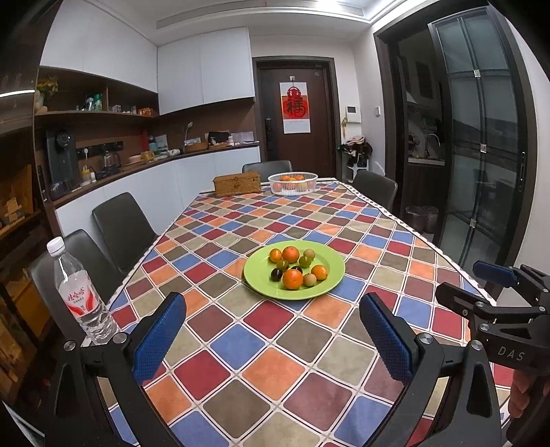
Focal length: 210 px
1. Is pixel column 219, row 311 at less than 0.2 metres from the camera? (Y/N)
N
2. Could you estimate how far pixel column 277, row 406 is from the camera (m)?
0.200 metres
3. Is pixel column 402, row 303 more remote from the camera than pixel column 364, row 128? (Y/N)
N
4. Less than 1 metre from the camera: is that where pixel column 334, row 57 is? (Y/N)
N
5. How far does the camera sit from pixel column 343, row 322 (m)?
0.320 metres
